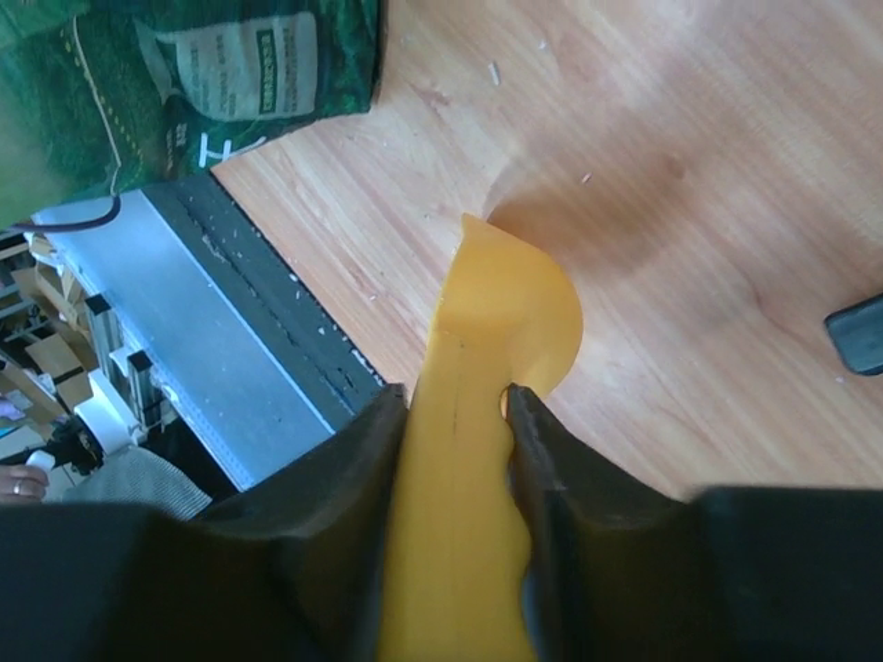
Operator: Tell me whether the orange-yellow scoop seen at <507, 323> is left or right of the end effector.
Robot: right
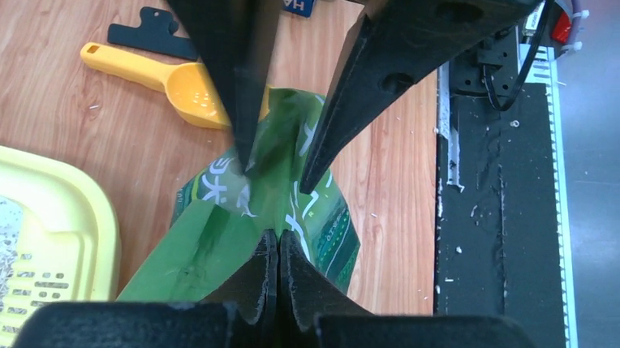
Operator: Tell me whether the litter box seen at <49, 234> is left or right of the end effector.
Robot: left
